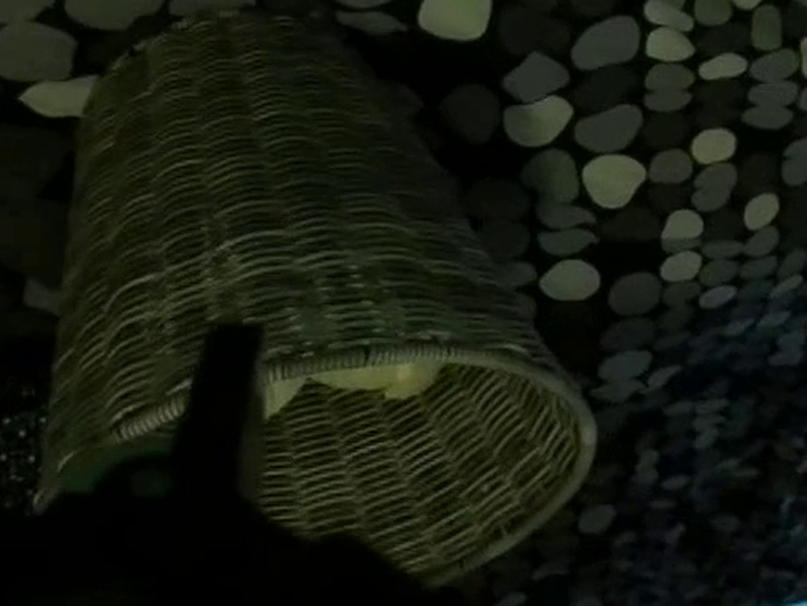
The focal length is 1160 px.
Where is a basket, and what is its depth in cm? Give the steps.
Pixel: (262, 213)
Endpoints: (66, 266), (527, 317)
Span in the image = √((527 - 66)² + (317 - 266)²) = 464 px
Physical span ≈ 23.6 cm
Depth = focal length × physical span / span in the image = 1160 × 23.6 / 464 = 59.0 cm
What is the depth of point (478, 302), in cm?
53.7
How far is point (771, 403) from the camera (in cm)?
109.1
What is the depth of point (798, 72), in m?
0.730
